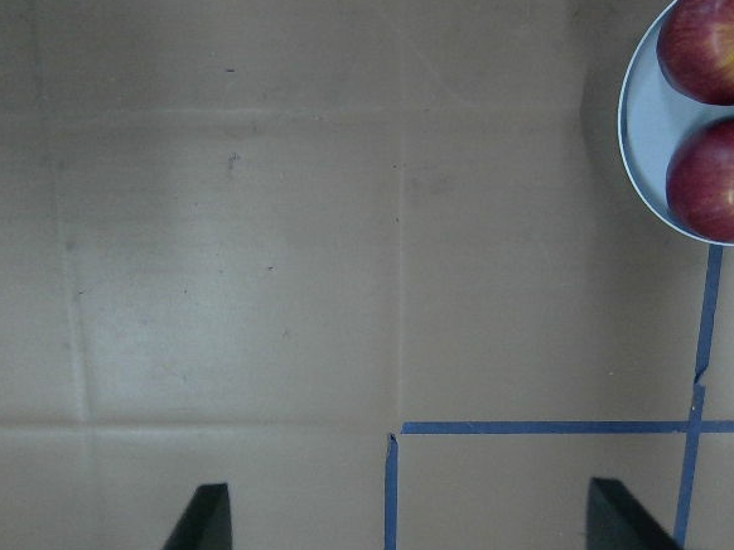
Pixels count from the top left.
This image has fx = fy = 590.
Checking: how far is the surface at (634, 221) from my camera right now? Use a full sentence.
The z-distance from the camera to the surface at (634, 221) is 0.429m.

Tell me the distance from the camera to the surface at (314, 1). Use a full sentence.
By my estimate, the surface at (314, 1) is 0.399m from the camera.

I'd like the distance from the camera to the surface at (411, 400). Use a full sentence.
The distance from the camera to the surface at (411, 400) comes out to 0.457m.

